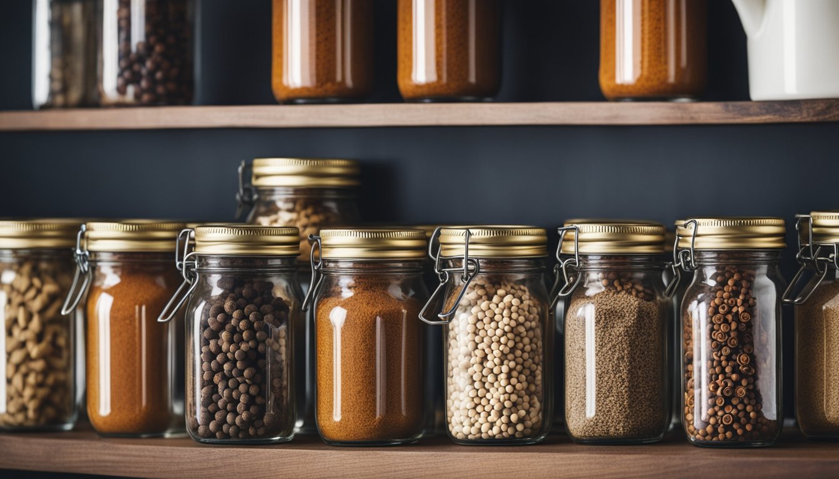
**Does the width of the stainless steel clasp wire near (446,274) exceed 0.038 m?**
No

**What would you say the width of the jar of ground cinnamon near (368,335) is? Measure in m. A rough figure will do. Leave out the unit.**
0.05

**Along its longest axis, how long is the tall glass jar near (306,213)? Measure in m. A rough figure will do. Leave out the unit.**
0.16

